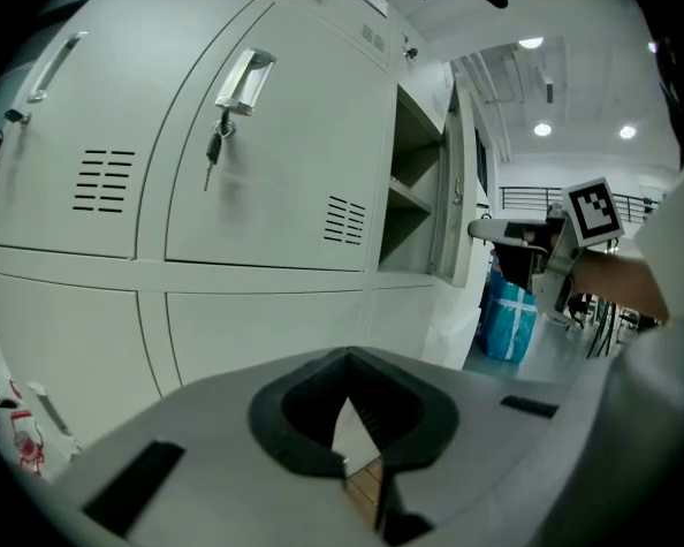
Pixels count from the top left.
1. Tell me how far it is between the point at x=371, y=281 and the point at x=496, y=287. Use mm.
1533 millimetres
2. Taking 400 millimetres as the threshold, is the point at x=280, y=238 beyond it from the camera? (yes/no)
no
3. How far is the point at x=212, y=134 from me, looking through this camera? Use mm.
120 millimetres
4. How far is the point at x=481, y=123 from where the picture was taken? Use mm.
2777 millimetres
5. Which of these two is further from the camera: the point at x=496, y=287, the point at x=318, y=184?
the point at x=496, y=287
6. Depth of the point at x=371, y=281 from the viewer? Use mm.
297 millimetres
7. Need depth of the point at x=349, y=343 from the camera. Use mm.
294 millimetres
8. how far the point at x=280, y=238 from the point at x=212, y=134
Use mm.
136 millimetres
